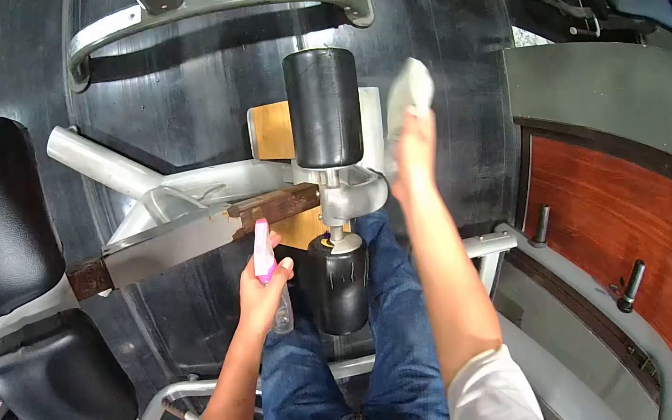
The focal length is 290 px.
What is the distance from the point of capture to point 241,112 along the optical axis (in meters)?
0.851

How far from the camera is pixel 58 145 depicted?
62.5 centimetres

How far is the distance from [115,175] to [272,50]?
0.661m

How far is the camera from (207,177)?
81.7 cm

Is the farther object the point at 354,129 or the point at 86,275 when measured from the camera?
the point at 354,129

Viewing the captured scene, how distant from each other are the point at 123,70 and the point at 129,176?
1.260 ft

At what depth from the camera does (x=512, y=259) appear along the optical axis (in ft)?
4.087

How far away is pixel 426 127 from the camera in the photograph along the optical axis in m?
0.373

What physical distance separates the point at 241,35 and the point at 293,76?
529 millimetres

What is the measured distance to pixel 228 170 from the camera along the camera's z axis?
0.823 m

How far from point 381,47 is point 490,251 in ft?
2.823

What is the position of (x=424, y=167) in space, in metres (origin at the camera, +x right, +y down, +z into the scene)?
(0.112, -0.054, 0.349)

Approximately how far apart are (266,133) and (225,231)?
403mm

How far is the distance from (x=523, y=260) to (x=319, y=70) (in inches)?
48.49

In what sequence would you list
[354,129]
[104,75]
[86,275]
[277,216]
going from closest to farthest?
[86,275], [354,129], [277,216], [104,75]

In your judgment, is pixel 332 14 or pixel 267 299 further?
pixel 332 14

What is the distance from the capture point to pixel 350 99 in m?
0.444

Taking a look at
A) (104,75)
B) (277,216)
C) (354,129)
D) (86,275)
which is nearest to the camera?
(86,275)

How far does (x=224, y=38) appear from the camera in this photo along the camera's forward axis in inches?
29.86

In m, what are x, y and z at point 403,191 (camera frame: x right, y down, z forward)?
(0.087, -0.024, 0.364)

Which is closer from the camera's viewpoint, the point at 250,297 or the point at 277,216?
the point at 250,297

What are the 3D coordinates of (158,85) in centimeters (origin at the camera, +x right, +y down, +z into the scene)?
(-55.9, -42.8, 75.6)

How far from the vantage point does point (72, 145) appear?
66.1 cm
